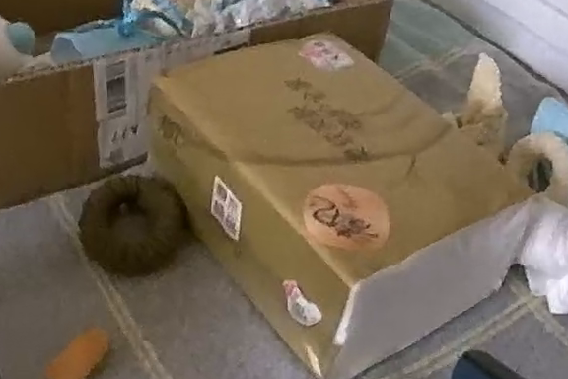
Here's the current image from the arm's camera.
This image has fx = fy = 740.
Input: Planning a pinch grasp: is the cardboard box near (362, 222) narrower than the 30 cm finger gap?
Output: yep
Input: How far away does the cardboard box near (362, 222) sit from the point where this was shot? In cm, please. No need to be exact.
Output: 24
